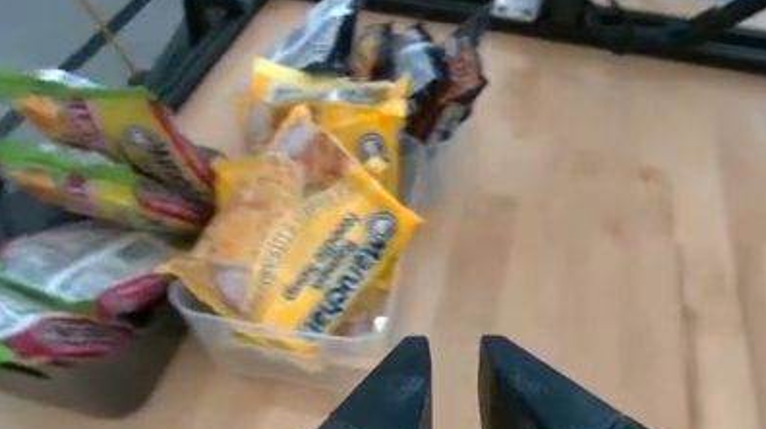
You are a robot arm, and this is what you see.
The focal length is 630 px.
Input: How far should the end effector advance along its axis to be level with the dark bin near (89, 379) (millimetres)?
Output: 236 millimetres
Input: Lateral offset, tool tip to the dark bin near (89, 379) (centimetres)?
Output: left: 20.4 centimetres
